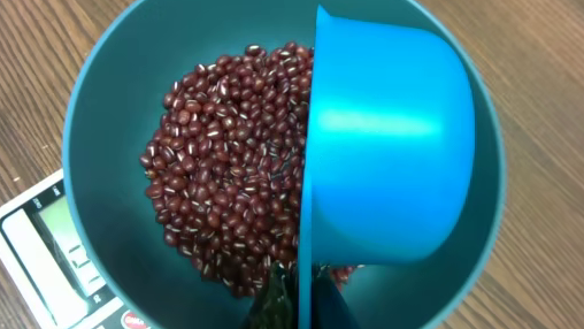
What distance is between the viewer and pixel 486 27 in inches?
12.12

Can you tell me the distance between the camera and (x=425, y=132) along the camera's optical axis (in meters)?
0.094

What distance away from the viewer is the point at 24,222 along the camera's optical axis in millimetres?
198

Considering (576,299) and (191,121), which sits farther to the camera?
(576,299)

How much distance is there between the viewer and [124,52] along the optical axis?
151 mm

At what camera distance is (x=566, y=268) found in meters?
0.255

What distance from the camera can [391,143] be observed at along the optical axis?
9.4 centimetres

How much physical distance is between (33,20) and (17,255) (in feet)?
0.504

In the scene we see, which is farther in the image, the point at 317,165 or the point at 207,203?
the point at 207,203

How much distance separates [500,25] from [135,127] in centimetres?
30.7

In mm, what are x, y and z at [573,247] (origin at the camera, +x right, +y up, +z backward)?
(203, -60, -260)

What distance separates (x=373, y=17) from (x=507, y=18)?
0.692 feet

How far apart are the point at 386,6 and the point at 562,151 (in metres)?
0.213

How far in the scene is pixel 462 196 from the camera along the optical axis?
0.100m

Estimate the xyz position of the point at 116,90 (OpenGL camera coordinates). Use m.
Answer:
(-0.072, 0.030, -0.154)

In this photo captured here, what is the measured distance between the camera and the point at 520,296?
244 mm

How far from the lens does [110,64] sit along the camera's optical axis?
0.482 ft

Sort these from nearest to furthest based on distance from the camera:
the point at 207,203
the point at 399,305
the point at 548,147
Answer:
the point at 399,305, the point at 207,203, the point at 548,147

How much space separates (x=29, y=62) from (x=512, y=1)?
0.383 metres

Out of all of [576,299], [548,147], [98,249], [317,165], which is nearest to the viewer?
[317,165]

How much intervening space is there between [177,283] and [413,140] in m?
0.114

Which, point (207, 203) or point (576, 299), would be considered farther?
point (576, 299)

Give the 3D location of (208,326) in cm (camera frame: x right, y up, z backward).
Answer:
(-3.0, -5.9, -13.9)
